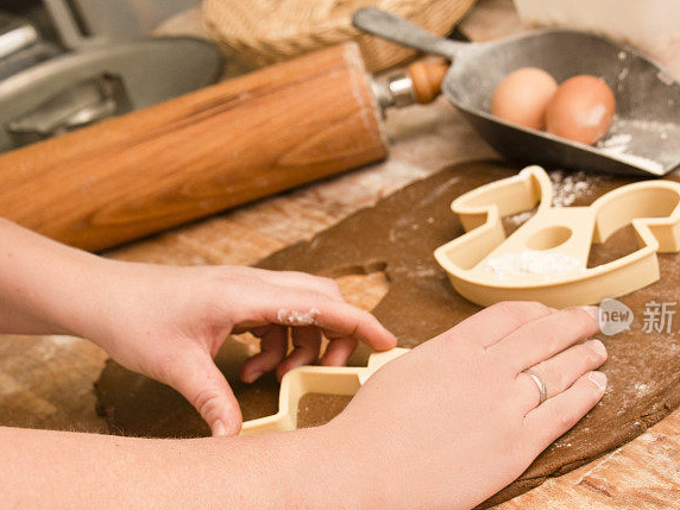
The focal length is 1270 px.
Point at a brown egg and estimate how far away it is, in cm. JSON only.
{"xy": [523, 96], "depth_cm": 92.6}
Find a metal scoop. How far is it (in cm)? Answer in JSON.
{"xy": [564, 54], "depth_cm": 97.2}
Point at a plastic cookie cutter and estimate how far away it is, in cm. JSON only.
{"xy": [560, 241], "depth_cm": 81.5}
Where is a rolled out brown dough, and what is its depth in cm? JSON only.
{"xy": [434, 309], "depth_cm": 80.8}
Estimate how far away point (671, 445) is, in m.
0.686
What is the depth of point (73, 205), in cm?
95.9
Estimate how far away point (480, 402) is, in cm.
67.3
